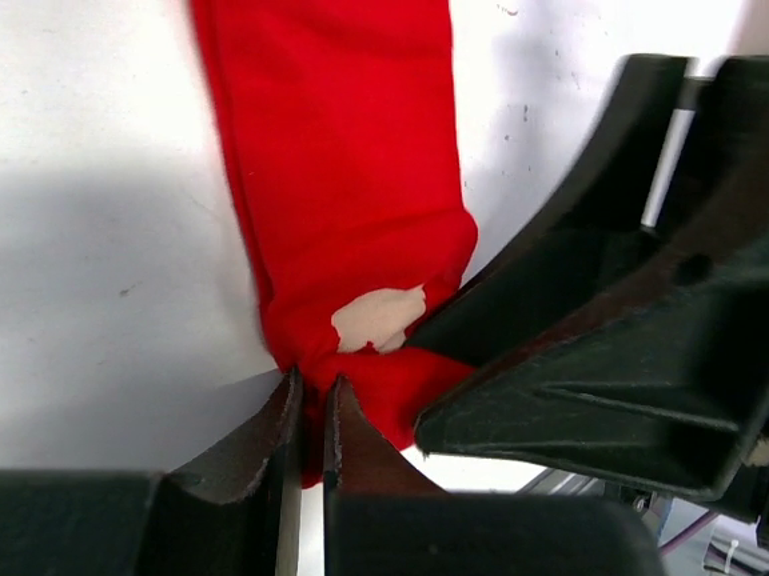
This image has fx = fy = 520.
<question>how far till the fingertips are even with the fabric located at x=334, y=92
Measure in cm. Round it.</question>
<answer>6</answer>
